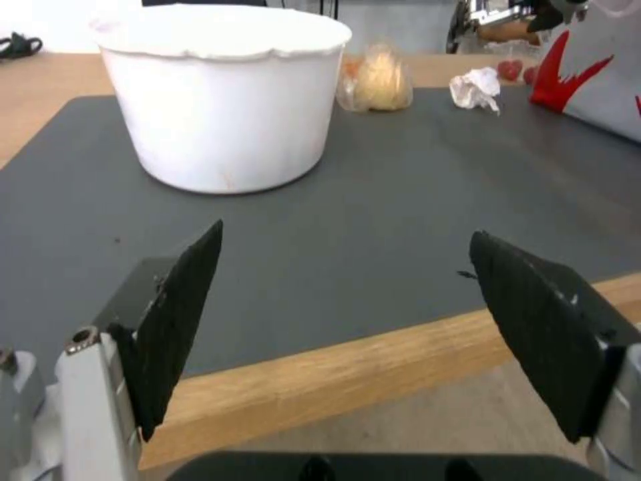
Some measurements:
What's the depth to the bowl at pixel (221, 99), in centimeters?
22.8 cm
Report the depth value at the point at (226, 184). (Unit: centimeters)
26.6 cm
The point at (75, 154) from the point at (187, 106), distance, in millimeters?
170 mm
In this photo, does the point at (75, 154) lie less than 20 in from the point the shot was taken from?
yes
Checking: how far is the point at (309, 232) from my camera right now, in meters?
0.249 m
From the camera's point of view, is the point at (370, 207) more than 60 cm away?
no
